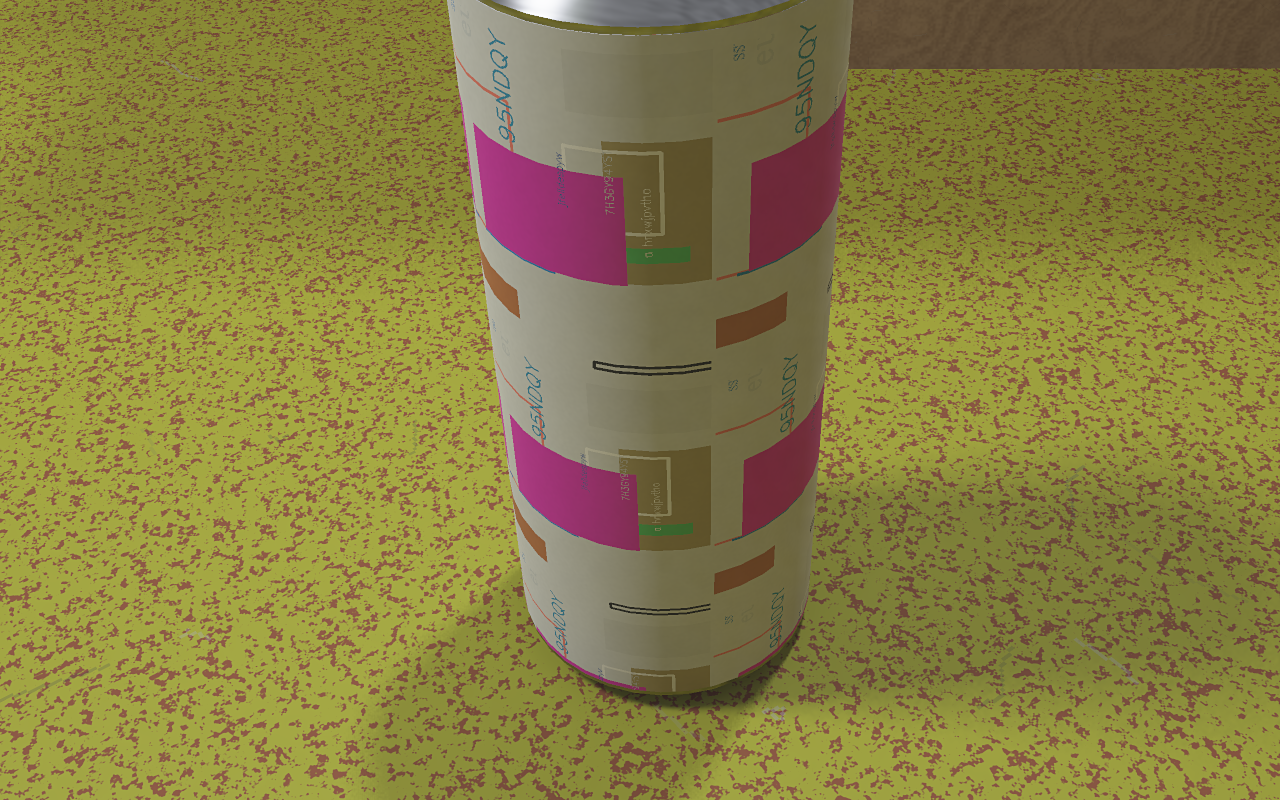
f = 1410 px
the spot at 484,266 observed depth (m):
0.21
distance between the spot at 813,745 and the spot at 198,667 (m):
0.11
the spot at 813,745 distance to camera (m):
0.24
